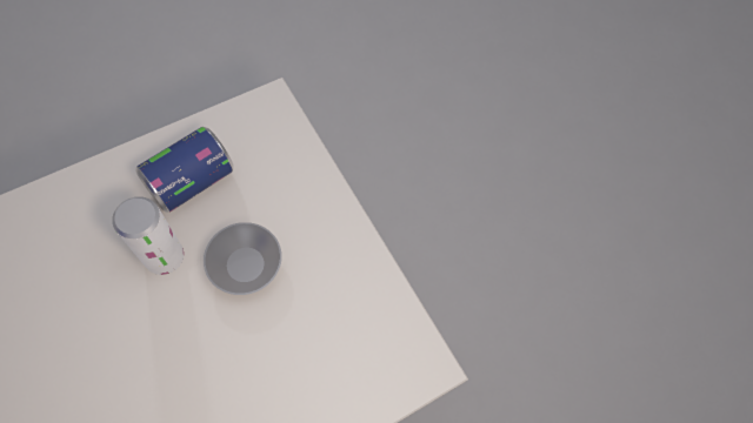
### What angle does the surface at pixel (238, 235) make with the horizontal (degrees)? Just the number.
47

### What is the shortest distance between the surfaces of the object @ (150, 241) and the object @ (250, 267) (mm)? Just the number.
32

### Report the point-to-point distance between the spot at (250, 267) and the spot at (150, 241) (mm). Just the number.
149

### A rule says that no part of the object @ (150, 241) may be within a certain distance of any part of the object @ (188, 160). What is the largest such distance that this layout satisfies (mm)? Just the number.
26

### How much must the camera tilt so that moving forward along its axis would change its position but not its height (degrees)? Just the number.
65

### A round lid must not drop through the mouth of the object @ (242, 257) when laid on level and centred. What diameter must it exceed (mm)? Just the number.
96

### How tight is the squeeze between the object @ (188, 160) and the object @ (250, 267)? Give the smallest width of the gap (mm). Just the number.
63

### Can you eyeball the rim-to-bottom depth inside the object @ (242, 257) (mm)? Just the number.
26

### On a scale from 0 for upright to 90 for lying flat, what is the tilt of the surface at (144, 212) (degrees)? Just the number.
90

